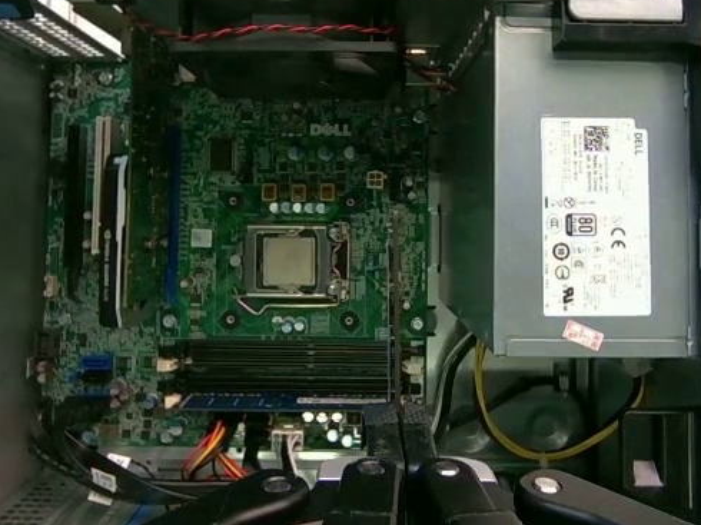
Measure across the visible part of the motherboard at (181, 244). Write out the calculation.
Real span ≈ 24.2 cm
Endpoints: (48, 236), (426, 259)
Span in the image = sqrt((426 - 48)^2 + (259 - 236)^2) = 379 px
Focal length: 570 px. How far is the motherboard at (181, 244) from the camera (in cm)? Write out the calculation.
Distance from the camera = focal length * real span / span in the image = 570 * 24.2 / 379 = 36.4 cm
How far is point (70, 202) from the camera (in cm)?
35.7
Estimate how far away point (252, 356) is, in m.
0.352
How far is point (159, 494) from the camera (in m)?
0.280
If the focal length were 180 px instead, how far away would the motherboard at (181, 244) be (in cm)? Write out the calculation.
Distance from the camera = focal length * real span / span in the image = 180 * 24.2 / 379 = 11.5 cm
